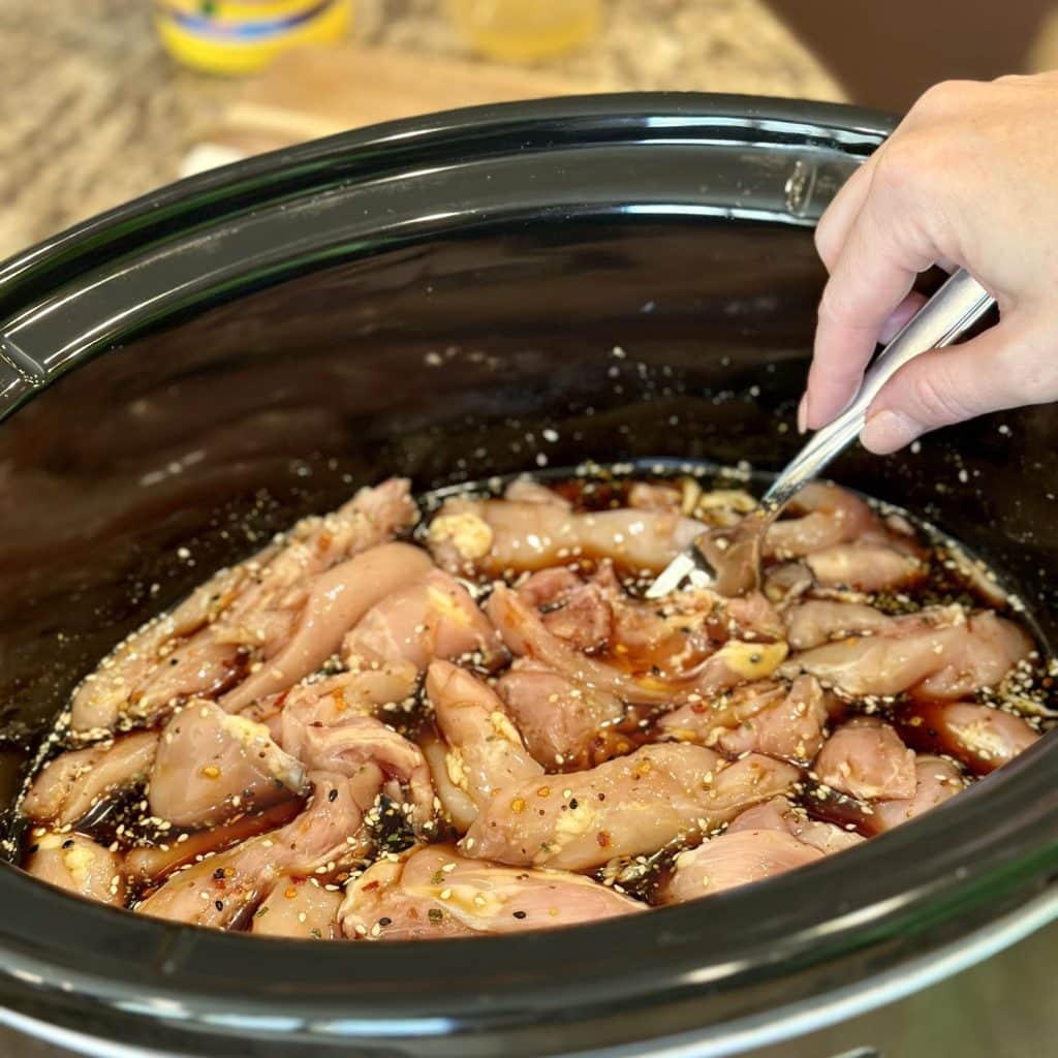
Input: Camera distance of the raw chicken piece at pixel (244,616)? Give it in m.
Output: 0.630 meters
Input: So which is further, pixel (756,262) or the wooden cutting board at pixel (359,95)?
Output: The wooden cutting board at pixel (359,95)
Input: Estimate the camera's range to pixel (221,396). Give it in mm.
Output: 616 millimeters
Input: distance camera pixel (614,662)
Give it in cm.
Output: 61.2 centimeters
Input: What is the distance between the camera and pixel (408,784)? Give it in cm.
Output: 57.3 centimeters
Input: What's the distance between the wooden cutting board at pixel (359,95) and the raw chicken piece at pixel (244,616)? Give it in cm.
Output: 30.8 centimeters
